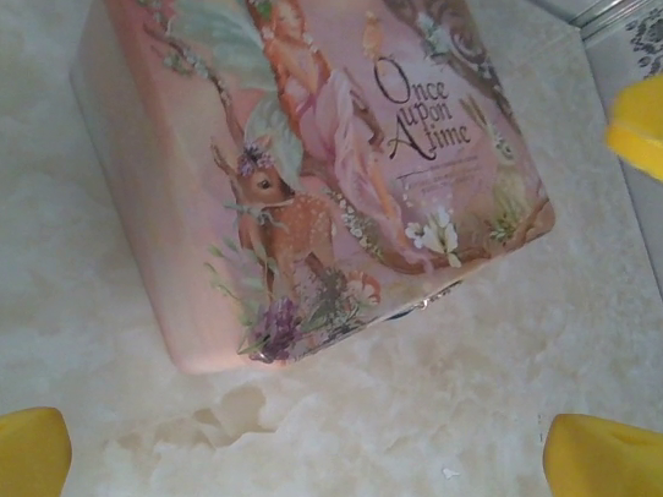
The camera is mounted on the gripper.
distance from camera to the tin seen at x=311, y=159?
205 millimetres
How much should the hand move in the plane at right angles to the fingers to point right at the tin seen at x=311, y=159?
2 millimetres to the right; 21 millimetres up
